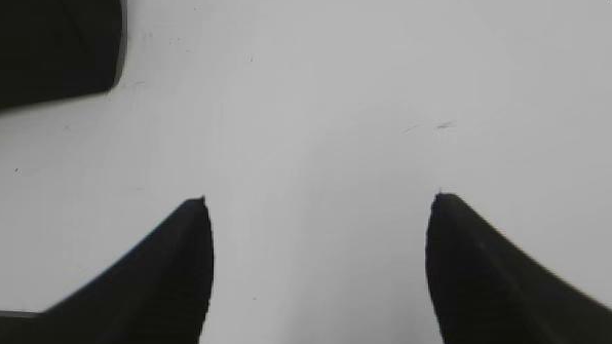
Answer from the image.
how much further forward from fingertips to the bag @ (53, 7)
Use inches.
around 9.9 inches
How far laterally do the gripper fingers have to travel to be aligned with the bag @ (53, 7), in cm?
17.6 centimeters to the left
